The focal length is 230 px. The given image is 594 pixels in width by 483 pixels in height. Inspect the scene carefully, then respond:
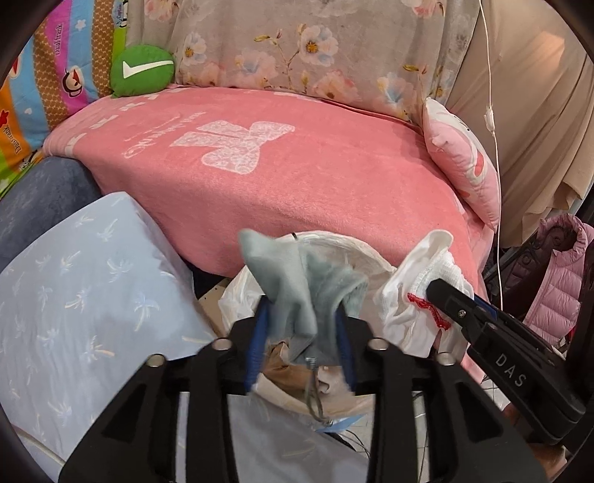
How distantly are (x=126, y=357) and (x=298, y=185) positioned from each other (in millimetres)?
353

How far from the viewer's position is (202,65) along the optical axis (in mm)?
727

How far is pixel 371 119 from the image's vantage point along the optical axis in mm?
708

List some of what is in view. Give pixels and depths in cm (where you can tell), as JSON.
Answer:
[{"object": "soft grey-green fleecy sock", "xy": [293, 282], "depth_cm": 11.0}, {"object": "puffy pink cushion", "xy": [463, 163], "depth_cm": 45.9}, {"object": "fuzzy coral-pink blanket", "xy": [297, 174], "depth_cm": 39.2}, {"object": "white tick", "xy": [143, 68]}, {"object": "grey floral cotton sheet", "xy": [297, 44]}]

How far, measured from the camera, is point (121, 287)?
22.8cm

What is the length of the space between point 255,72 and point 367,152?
2.116 feet

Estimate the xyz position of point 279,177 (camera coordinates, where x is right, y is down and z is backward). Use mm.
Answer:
(-38, -111, -376)

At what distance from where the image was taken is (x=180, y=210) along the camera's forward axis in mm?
390

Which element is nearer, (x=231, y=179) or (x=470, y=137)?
(x=231, y=179)

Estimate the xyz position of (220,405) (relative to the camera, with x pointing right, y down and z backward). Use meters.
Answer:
(-0.023, 0.046, -0.050)

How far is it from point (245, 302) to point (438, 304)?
19.9cm

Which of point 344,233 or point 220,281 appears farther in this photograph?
point 220,281

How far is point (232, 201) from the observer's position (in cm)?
35.0

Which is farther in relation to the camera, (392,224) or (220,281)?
(220,281)

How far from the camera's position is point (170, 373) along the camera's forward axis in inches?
2.54

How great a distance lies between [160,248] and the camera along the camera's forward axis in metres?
0.316

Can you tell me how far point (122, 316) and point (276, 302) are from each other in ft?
0.764

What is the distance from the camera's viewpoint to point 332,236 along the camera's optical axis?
0.335 metres
